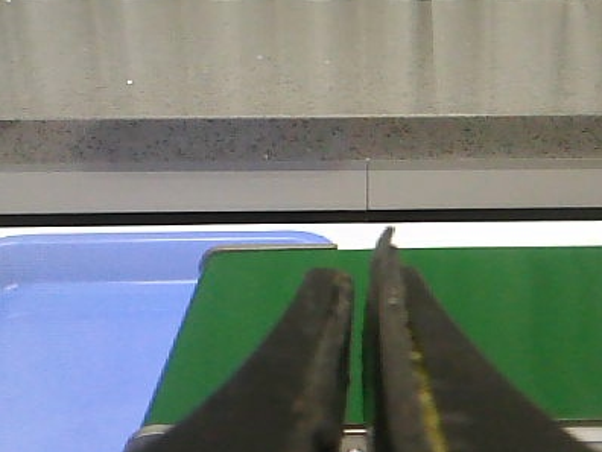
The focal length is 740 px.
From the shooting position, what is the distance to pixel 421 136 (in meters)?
0.592

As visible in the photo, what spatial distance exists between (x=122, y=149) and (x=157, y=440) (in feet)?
1.865

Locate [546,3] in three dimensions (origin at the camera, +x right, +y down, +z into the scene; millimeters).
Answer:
(359, -323, 1043)

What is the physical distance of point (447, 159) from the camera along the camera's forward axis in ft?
1.972

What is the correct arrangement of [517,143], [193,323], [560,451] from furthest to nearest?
[517,143] → [193,323] → [560,451]

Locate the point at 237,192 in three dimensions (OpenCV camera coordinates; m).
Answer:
(-0.053, -0.028, 0.632)

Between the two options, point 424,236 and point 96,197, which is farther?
point 96,197

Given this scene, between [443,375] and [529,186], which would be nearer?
[443,375]

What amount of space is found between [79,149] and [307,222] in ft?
0.641

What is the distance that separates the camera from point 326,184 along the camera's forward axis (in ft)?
2.044

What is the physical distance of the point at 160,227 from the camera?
0.643 m

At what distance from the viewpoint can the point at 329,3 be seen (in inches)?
42.28

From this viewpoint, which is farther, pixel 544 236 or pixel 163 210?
pixel 163 210

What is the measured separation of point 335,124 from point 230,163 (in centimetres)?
9.4

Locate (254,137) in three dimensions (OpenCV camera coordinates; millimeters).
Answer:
(-38, -71, 604)

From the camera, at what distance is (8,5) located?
1.129 metres

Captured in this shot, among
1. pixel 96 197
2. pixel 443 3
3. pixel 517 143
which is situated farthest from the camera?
pixel 443 3

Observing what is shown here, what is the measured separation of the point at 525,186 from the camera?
0.608 metres

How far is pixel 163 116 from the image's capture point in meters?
0.608

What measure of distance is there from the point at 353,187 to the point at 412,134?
0.069 meters

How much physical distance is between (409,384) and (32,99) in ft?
2.099

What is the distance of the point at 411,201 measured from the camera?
0.625 m
